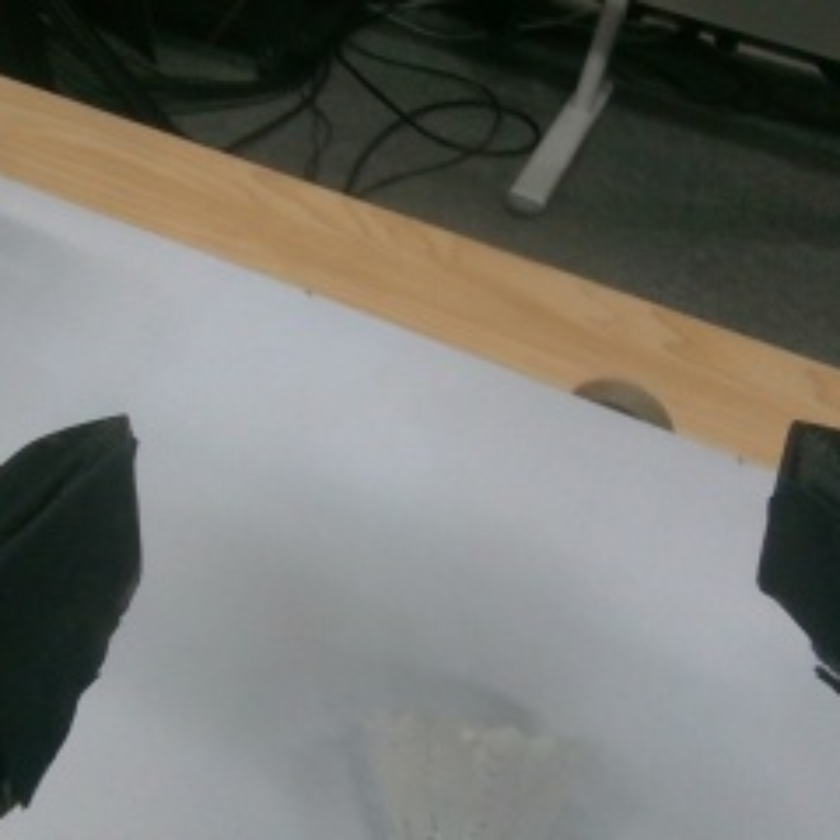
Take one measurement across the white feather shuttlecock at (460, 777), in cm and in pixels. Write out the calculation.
Real size ≈ 6.0 cm
Edges: (376, 777), (565, 777)
Size in pixels = 565 - 376 = 189 px
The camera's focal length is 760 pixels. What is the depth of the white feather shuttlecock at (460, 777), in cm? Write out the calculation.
Depth = focal length · real size / size in pixels = 760 · 6.0 / 189 = 24.1 cm
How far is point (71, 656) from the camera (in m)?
0.076
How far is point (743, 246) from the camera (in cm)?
140.5
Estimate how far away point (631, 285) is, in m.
1.325
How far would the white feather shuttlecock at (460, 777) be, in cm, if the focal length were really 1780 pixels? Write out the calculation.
Depth = focal length · real size / size in pixels = 1780 · 6.0 / 189 = 56.5 cm
